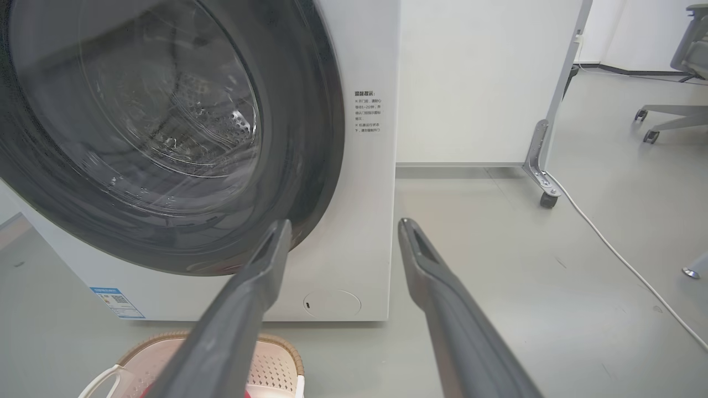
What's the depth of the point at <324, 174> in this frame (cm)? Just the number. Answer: 31.8
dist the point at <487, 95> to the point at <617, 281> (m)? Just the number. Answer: 0.639
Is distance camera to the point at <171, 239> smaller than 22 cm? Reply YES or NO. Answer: NO.
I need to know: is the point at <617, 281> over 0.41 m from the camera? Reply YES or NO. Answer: YES.
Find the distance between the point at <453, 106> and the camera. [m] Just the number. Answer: 0.897
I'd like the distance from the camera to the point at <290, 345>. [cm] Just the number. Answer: 42.6
